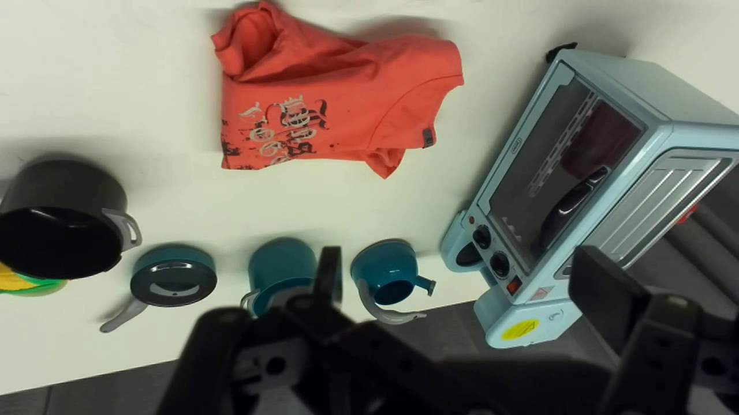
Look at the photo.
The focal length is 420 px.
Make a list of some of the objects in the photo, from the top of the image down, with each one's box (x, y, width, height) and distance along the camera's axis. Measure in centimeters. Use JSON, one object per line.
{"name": "red t-shirt", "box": [212, 2, 251, 176], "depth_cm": 41.9}
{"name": "light blue toaster oven", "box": [441, 50, 298, 298], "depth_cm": 48.3}
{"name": "black cooking pot", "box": [0, 160, 141, 120], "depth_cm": 47.0}
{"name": "teal saucepan", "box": [241, 237, 76, 80], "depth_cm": 61.2}
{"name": "small teal frying pan", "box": [100, 245, 117, 88], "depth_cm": 58.5}
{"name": "yellow green object", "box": [0, 263, 66, 33], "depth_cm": 47.6}

